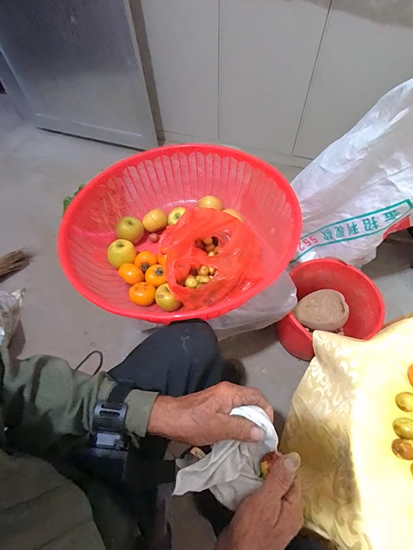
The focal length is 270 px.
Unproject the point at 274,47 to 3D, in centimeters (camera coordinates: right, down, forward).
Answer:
(26.8, -89.2, 110.0)

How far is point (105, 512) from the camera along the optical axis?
35.0cm

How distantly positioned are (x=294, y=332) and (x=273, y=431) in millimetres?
589

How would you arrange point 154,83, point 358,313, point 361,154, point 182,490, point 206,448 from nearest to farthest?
point 182,490 < point 206,448 < point 361,154 < point 358,313 < point 154,83

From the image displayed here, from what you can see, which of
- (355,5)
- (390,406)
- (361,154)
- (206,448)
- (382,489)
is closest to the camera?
(206,448)

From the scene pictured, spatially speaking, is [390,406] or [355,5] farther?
[355,5]

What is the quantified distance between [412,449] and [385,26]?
4.569 ft

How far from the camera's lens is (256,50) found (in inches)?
43.96

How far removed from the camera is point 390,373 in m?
0.452

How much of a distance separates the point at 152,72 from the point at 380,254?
1253 millimetres

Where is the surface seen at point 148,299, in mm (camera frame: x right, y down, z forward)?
(-138, 61, 653)

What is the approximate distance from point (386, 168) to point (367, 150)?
0.239 feet

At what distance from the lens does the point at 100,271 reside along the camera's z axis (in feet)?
2.314

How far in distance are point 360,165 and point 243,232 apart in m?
0.298

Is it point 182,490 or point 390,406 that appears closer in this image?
point 182,490

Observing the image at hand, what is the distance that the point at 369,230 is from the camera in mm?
677

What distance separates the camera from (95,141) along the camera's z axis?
1788 millimetres

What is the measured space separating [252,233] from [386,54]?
1075mm

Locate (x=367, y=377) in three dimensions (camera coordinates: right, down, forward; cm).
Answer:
(27.2, 17.4, 45.3)

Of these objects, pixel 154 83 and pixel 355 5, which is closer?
pixel 355 5

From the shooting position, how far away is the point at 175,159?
2.748ft

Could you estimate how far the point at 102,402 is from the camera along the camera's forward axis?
324mm

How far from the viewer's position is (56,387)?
32.1 centimetres
